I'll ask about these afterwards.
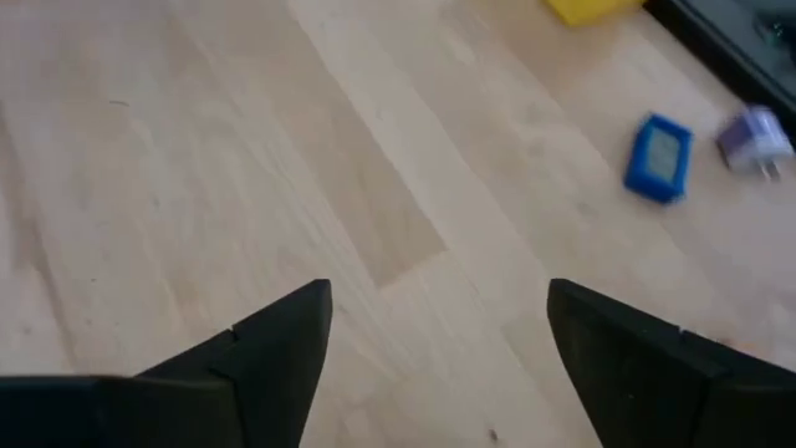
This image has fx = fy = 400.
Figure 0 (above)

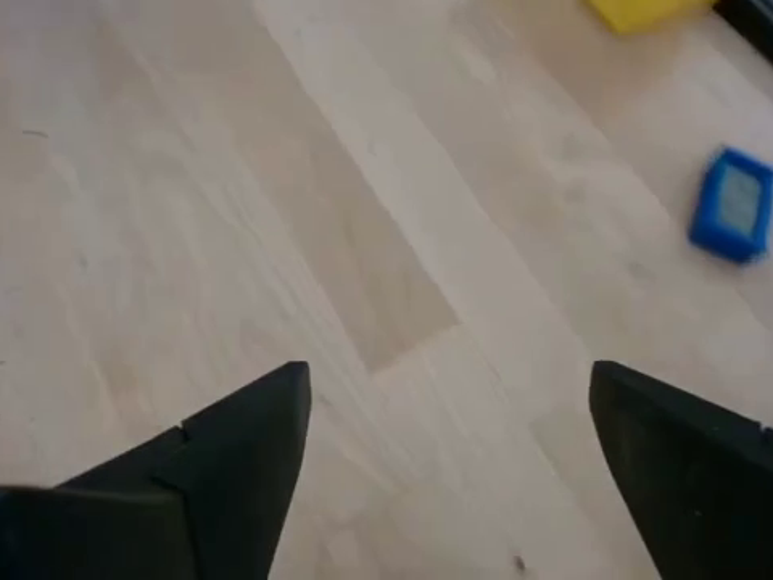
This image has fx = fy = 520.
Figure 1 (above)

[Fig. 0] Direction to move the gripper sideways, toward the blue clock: right.
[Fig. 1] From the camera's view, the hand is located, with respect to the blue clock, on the left.
